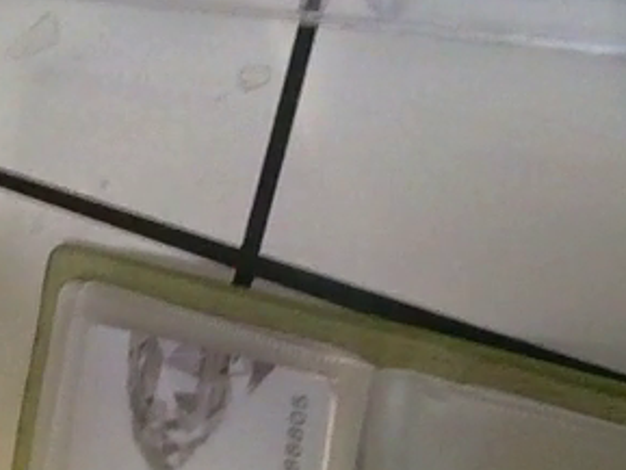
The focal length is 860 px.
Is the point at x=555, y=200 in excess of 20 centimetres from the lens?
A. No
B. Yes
A. No
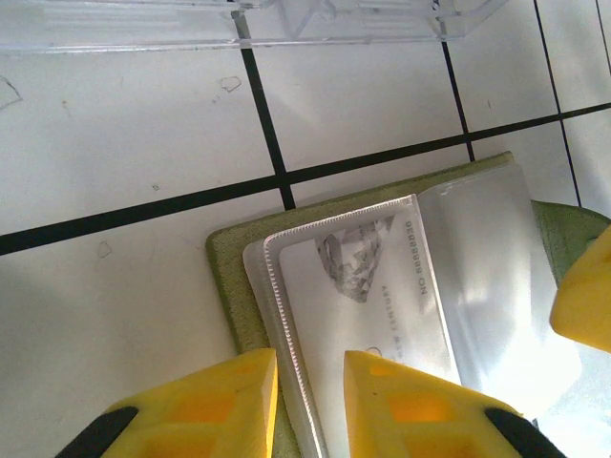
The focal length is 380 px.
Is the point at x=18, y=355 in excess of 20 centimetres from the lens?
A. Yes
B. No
B. No
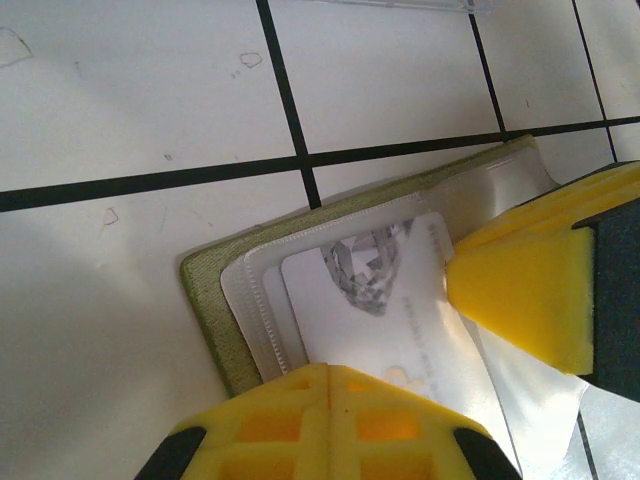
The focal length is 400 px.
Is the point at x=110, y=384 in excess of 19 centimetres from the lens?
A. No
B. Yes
A. No
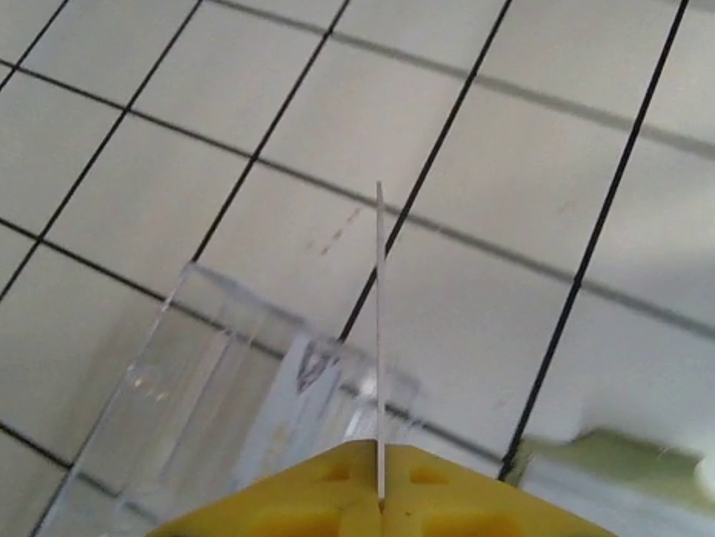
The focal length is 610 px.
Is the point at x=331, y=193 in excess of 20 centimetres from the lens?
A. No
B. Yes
B. Yes
